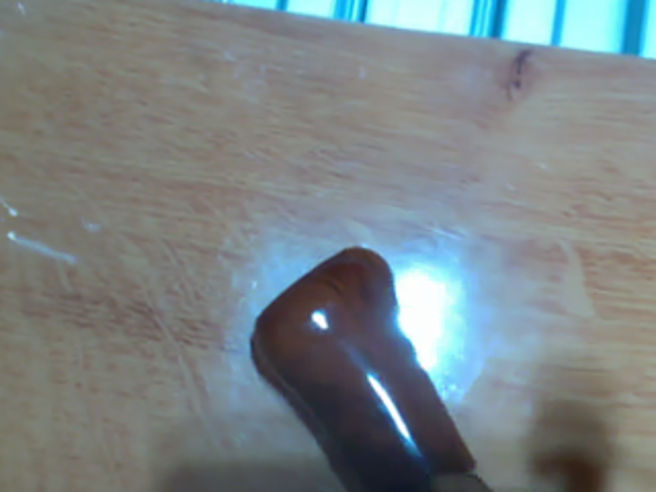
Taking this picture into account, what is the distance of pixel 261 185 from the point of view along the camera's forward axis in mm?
297

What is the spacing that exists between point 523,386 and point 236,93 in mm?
130

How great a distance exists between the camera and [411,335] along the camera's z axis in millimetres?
292

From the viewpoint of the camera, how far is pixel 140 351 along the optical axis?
28.8cm

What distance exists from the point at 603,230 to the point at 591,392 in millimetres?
51

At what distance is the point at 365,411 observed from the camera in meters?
0.223

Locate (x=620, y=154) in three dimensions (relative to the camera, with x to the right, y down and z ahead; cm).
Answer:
(9.3, -2.9, 30.1)

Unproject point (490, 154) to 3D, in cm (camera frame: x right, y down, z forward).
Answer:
(5.2, -2.9, 30.0)

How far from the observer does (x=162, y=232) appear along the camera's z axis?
294 millimetres

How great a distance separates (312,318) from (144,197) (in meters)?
0.086

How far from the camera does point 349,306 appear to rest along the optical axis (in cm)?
24.1

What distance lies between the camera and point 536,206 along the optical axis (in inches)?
11.74

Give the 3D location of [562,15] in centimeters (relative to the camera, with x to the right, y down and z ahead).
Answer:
(7.7, -7.5, 31.1)

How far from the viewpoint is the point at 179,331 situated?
290 millimetres

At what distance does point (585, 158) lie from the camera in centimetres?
30.1

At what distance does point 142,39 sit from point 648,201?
0.559 ft

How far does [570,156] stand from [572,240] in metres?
0.027

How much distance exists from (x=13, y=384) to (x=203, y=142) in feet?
0.319
